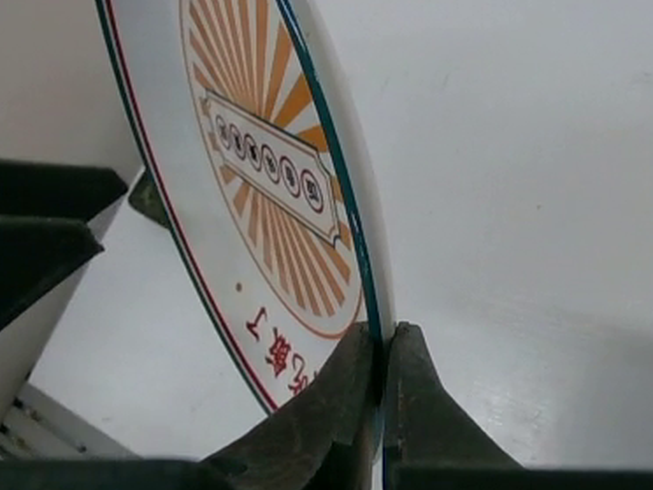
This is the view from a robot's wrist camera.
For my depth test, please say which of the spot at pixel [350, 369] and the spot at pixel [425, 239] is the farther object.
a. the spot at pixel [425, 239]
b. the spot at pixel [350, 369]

a

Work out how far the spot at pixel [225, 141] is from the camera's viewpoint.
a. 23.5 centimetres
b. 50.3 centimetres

a

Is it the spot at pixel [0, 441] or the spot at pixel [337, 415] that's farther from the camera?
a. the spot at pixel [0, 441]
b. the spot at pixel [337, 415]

a

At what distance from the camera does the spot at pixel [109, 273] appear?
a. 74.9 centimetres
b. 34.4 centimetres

a

